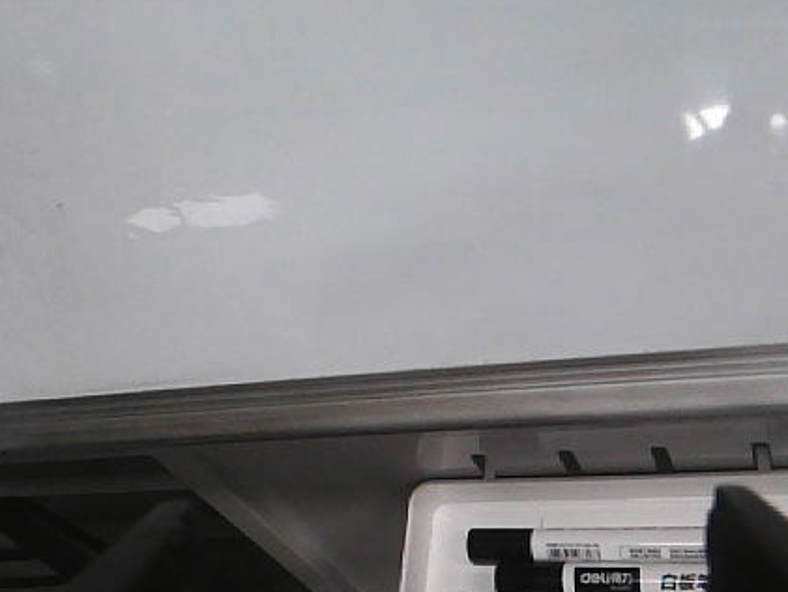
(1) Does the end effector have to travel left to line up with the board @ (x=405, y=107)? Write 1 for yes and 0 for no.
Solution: 1
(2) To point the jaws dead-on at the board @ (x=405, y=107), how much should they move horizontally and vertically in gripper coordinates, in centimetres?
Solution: 1.1 centimetres left / 3.3 centimetres up
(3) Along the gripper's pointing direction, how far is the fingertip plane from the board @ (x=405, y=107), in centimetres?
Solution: 16.9 centimetres
